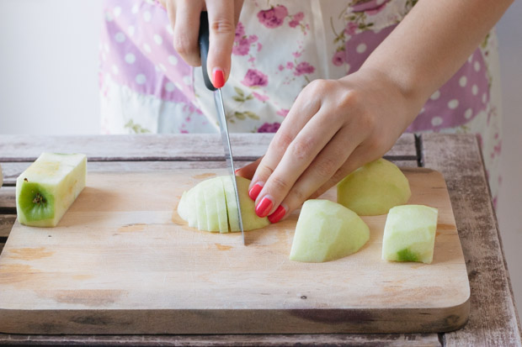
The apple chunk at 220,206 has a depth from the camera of 32 in.
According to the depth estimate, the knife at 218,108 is 35 in from the camera.
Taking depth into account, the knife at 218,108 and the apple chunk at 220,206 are 4 in apart.
